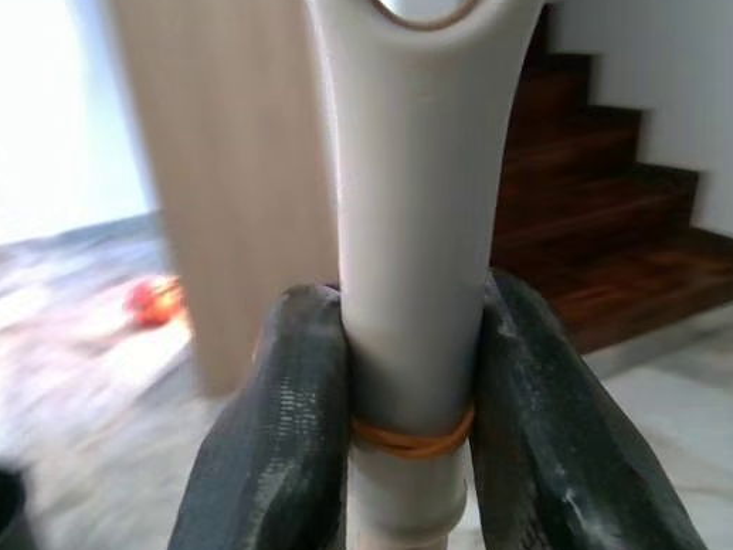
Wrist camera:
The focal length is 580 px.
<question>Is the surface at (448, 482) farther from the camera than the point @ (411, 260), or is it the other way around?</question>
<answer>the surface at (448, 482)</answer>
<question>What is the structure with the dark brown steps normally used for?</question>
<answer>Moving between floors</answer>
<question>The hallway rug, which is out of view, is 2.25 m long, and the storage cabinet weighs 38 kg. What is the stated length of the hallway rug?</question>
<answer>2.25 m</answer>
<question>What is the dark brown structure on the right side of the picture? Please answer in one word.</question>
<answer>Stairs</answer>
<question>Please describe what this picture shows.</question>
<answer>Two dark gripper fingers hold a pale, rounded object with an orange band around it, in front of a blurred interior with a light wooden panel and a dark brown staircase.</answer>
